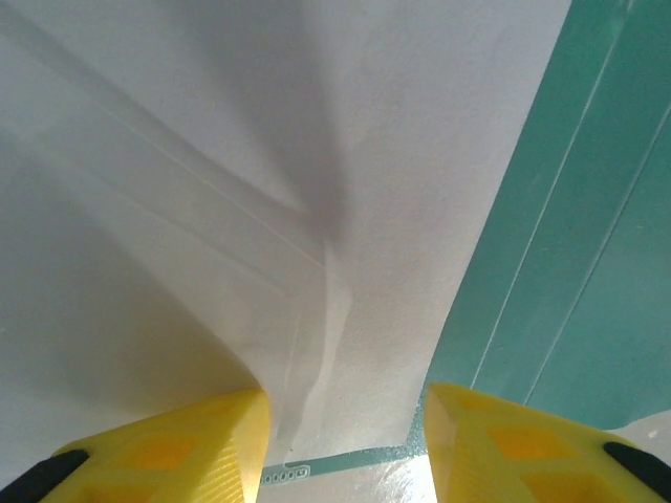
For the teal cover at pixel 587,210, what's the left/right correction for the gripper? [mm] right 57
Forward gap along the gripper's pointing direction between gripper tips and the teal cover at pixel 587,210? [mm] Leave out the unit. 22
